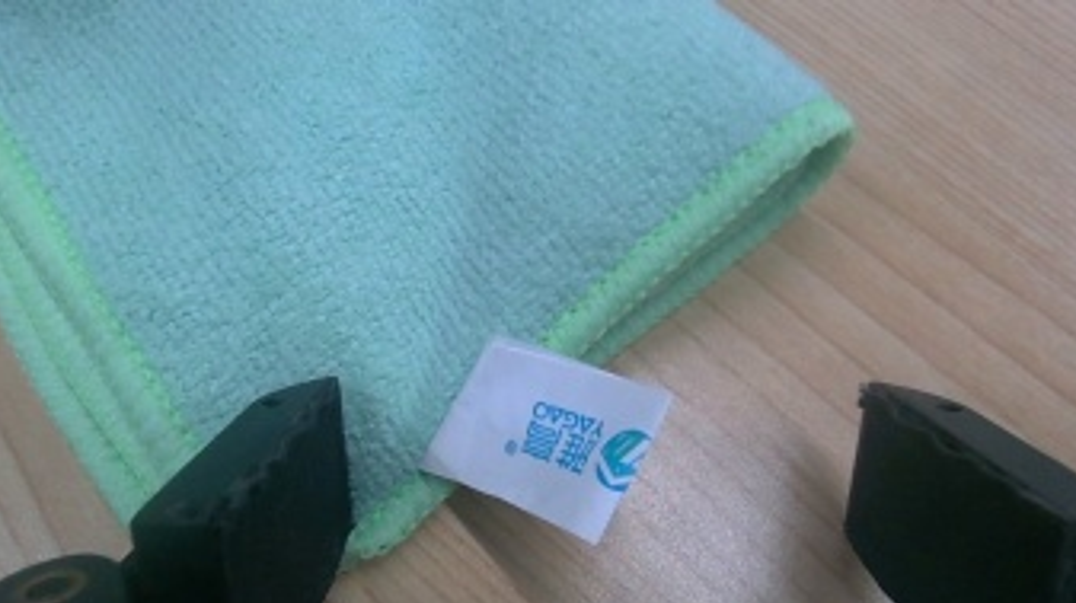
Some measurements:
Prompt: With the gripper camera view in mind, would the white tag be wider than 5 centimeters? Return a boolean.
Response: false

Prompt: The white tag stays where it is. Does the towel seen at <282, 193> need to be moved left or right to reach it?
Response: right

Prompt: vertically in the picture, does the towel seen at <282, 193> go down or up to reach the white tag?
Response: down

